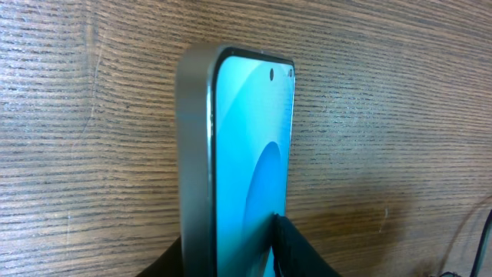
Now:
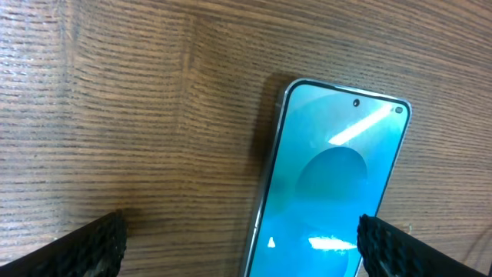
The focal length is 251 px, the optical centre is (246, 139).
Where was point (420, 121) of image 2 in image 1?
[386, 93]
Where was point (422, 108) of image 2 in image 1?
[385, 78]
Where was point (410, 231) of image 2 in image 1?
[386, 215]
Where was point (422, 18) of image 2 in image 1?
out of view
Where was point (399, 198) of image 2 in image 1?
[369, 180]
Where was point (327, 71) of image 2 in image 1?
[263, 39]
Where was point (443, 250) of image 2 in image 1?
[427, 233]
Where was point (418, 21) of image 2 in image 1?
out of view
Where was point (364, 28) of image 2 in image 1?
out of view
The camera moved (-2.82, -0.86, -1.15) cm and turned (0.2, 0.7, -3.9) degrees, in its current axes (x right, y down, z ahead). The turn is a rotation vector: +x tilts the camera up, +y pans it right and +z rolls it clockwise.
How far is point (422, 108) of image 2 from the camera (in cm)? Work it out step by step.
Match in image 1: (385, 78)
Lens distortion: small
Corrected for the turn = (385, 78) rotated by (-0.2, -0.7, 3.9) degrees = (385, 89)
Parallax in x = 385 − 422 = -37 px
Pixels from centre = 385 − 246 = 139 px
Depth = (focal length × move right − pixels from centre × move ahead) / parallax = (251 × (-2.82) − 139 × (-1.15)) / (-37) = (-707.82 − (-159.85)) / (-37) = -547.97 / (-37) = 14.8 cm
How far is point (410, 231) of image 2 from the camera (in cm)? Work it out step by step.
Match in image 1: (386, 215)
Lens distortion: small
Corrected for the turn = (386, 215) rotated by (-0.2, -0.7, 3.9) degrees = (377, 225)
Parallax in x = 377 − 410 = -33 px
Pixels from centre = 377 − 246 = 131 px
Depth = (focal length × move right − pixels from centre × move ahead) / parallax = (251 × (-2.82) − 131 × (-1.15)) / (-33) = (-707.82 − (-150.65)) / (-33) = -557.17 / (-33) = 16.9 cm
